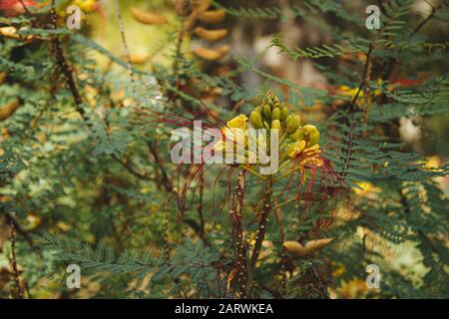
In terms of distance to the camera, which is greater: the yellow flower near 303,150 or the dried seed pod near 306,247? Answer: the dried seed pod
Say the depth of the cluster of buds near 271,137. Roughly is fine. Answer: approx. 30 in
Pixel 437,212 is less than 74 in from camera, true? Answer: yes
